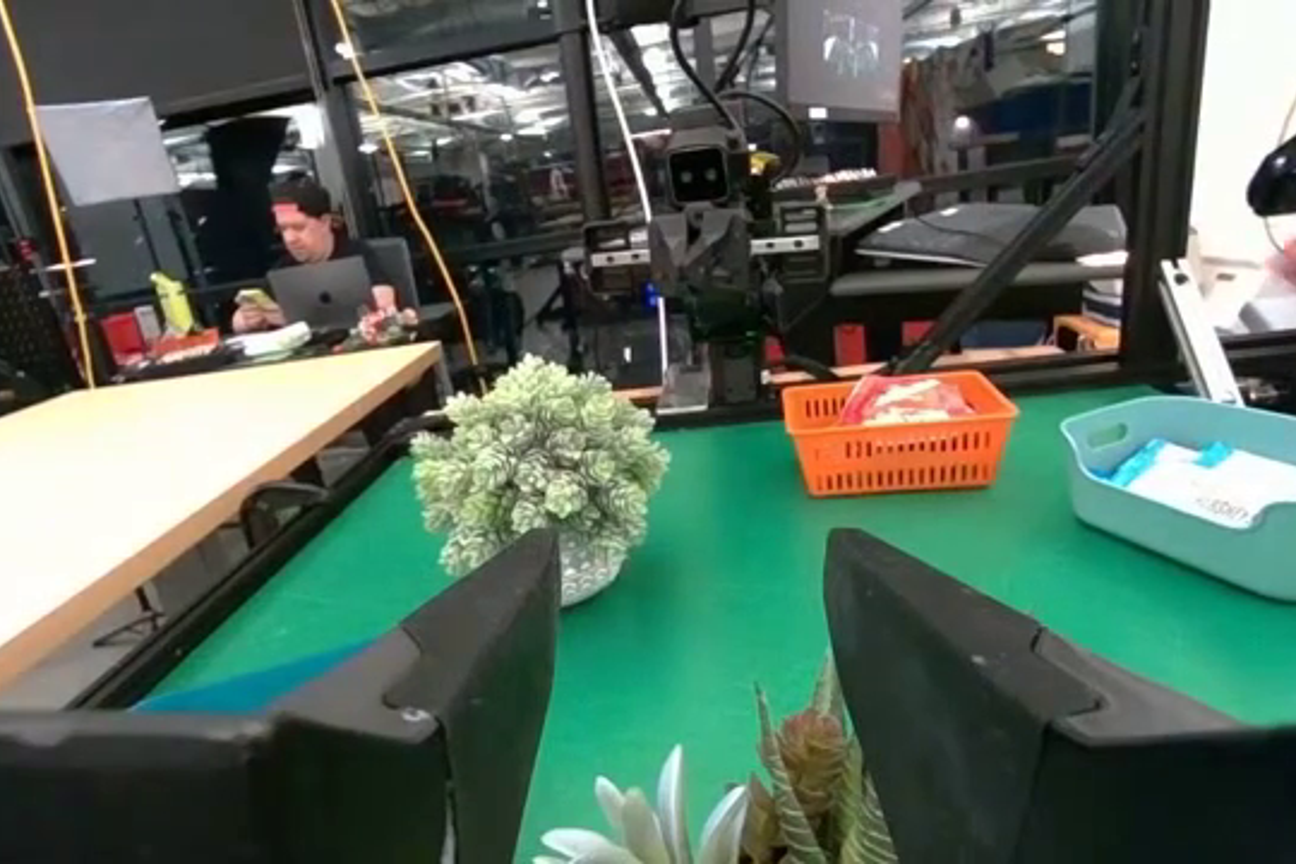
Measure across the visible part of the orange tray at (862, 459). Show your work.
Actual size ≈ 14.3 cm
Edges: (792, 440), (1010, 426)
Size in the image = √((1010 − 792)² + (440 − 426)²) = 218 px
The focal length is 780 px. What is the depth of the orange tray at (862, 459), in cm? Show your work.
Distance from the camera = focal length × actual size / size in the image = 780 × 14.3 / 218 = 51.2 cm
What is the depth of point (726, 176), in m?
0.572
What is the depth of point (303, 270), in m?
2.386
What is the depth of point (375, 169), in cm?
308.7
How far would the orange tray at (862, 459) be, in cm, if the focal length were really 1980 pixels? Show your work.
Distance from the camera = focal length × actual size / size in the image = 1980 × 14.3 / 218 = 129.9 cm
